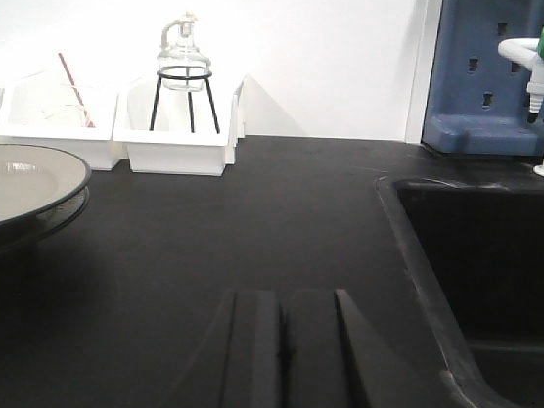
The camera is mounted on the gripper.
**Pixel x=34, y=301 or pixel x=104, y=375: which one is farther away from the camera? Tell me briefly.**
pixel x=34, y=301

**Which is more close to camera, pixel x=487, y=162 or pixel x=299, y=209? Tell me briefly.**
Pixel x=299, y=209, I think.

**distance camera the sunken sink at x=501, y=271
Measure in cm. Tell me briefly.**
Maybe 71.2 centimetres.

